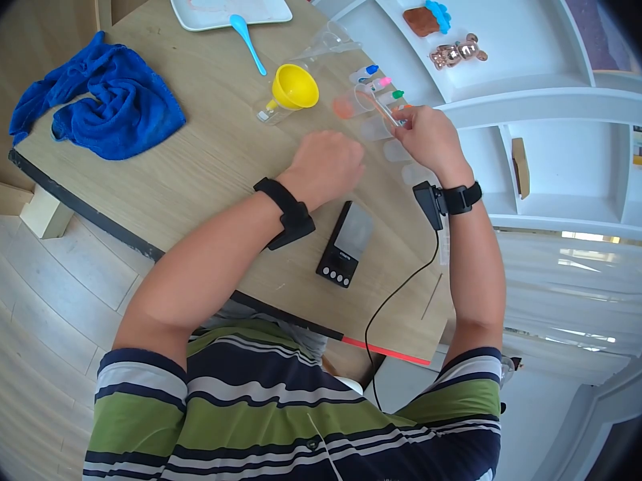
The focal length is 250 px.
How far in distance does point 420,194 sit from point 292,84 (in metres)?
0.225

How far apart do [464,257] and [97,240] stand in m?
1.085

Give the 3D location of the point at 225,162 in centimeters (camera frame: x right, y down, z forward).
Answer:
(-12.7, -10.7, 30.5)

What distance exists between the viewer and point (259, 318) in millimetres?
455

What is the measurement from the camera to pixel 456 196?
0.283 m

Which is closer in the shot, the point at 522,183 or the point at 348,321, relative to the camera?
the point at 348,321

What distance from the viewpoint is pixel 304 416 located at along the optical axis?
0.723 feet

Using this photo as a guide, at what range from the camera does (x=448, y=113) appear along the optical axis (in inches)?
40.37

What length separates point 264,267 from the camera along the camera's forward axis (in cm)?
34.1

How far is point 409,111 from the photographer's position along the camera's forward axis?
31.6 cm

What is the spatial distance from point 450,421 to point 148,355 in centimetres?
33.7

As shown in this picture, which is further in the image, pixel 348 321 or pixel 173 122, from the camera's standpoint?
pixel 348 321

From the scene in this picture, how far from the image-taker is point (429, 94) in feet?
3.850

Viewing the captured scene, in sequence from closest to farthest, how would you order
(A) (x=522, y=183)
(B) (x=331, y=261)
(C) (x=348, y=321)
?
(B) (x=331, y=261), (C) (x=348, y=321), (A) (x=522, y=183)

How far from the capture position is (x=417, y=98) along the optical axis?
3.979ft

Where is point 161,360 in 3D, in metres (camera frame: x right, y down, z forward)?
(-0.142, 0.109, 0.169)

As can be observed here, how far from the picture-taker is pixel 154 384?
0.145 metres

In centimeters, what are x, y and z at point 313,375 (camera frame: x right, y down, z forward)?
(-0.9, 20.7, 34.0)

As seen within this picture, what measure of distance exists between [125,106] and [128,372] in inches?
10.75

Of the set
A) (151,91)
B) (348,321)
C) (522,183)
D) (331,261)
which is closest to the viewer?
(151,91)

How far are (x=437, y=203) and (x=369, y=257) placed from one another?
0.195 m

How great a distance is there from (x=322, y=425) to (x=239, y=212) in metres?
0.249
